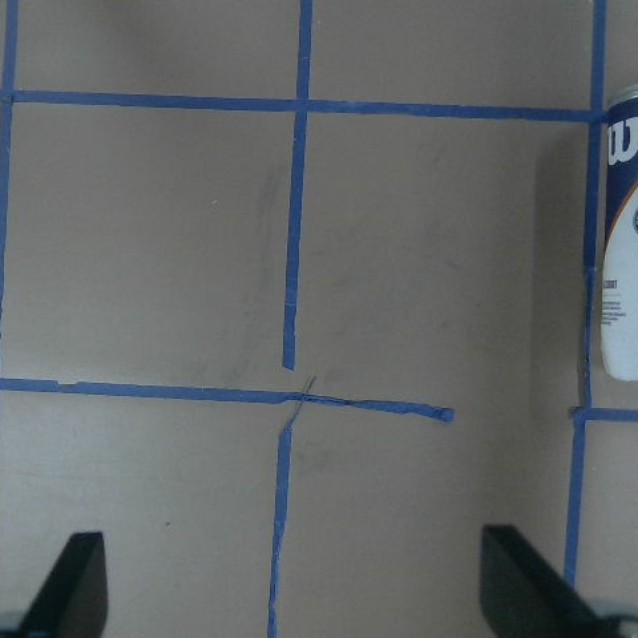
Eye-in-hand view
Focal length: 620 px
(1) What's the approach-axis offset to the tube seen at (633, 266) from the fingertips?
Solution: about 29.1 cm
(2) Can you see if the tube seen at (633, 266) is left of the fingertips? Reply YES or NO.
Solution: NO
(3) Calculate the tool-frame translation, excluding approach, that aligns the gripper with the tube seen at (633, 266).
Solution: right: 26.4 cm; up: 6.7 cm
